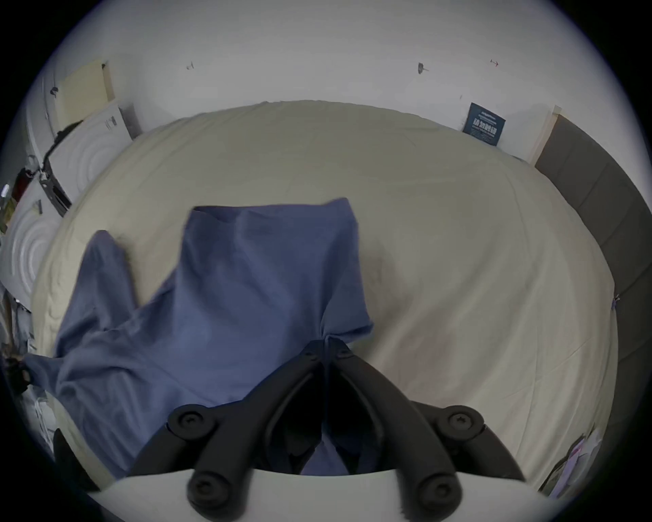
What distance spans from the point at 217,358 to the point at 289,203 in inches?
6.12

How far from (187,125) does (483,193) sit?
0.882 m

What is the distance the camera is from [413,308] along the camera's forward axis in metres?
0.134

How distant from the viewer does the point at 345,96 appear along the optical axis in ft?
1.785

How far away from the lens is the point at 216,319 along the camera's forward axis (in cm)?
12.6

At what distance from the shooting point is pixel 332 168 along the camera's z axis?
0.230 metres

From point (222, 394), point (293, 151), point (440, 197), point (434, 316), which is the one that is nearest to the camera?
point (222, 394)

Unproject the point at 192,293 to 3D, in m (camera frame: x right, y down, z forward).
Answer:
(-0.110, 0.027, 0.134)

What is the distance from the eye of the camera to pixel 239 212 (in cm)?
18.4

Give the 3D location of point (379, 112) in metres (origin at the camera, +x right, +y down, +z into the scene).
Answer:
(0.155, -0.436, 0.442)

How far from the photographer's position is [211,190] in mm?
210

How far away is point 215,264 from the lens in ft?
0.496

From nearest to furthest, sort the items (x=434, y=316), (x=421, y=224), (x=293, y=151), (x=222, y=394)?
(x=222, y=394) < (x=434, y=316) < (x=421, y=224) < (x=293, y=151)

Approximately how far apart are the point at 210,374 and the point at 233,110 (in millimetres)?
778

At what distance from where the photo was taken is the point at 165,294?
0.450 feet

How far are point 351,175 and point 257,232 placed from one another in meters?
0.135

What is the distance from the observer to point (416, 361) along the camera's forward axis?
116 mm

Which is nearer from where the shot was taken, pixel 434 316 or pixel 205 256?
pixel 434 316

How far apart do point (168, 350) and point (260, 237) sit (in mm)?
132

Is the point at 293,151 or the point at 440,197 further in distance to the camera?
the point at 293,151

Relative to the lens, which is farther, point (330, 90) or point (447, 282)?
point (330, 90)

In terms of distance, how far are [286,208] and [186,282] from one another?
117mm

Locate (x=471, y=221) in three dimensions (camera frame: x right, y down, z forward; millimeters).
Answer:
(173, -47, 184)
